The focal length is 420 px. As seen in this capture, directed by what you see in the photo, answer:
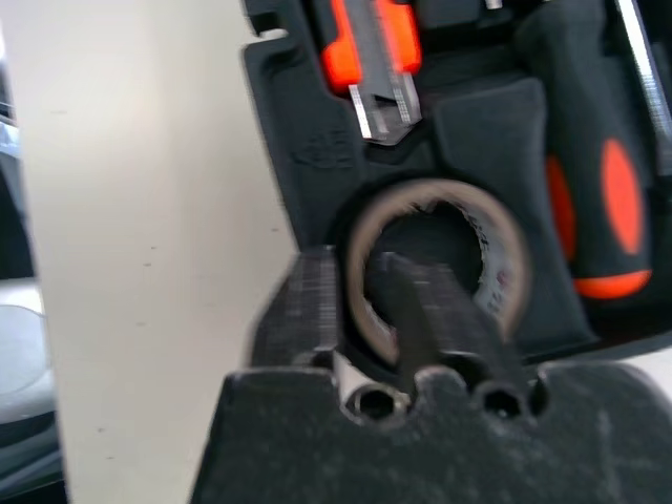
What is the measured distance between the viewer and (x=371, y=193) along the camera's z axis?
0.392ft

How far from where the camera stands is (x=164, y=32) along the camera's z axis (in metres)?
0.140

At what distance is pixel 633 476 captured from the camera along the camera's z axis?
0.046 m

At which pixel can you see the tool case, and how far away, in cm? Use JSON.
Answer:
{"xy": [316, 158], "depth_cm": 11.7}

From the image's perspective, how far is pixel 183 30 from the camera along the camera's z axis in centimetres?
14.1

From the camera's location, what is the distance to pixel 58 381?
13.4cm

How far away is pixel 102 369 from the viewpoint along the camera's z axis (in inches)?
5.31

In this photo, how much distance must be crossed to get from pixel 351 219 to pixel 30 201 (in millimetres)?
107

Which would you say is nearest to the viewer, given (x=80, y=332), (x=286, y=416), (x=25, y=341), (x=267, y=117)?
(x=286, y=416)

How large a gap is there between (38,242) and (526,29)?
0.171 m

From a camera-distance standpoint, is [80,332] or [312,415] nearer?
[312,415]

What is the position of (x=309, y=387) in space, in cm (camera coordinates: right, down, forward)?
(-0.4, 2.0, 6.0)

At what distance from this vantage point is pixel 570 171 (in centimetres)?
12.4

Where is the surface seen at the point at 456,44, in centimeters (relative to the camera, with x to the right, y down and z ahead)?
(3.9, -6.5, 13.3)

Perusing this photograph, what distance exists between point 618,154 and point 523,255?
0.040 metres

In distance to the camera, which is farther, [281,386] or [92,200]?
[92,200]

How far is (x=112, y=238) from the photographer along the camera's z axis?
137 millimetres
